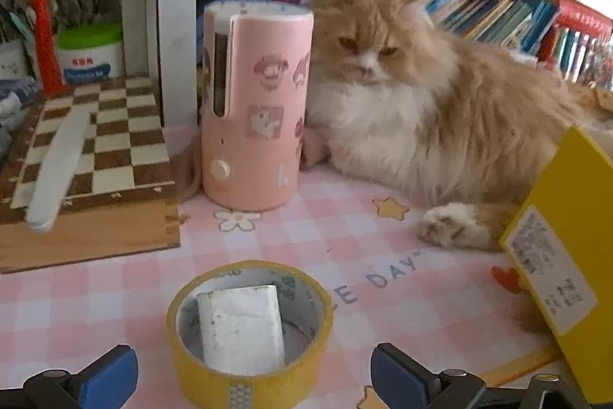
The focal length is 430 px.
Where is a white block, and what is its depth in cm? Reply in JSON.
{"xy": [242, 330], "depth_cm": 21.8}
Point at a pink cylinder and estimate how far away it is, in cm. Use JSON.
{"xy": [253, 106], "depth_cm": 29.6}
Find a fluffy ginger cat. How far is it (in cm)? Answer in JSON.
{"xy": [441, 123], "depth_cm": 36.8}
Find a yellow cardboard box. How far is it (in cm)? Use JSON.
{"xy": [605, 265], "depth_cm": 19.8}
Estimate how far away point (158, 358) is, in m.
0.244
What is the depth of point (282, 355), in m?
0.219
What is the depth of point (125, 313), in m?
0.267
